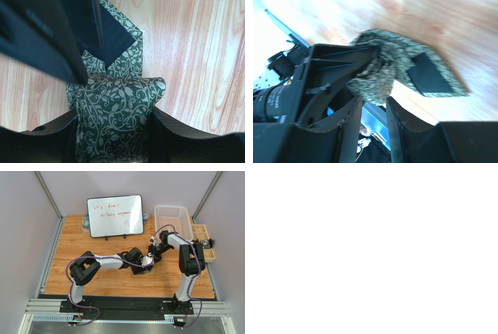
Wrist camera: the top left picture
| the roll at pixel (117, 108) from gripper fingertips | 2.0in |
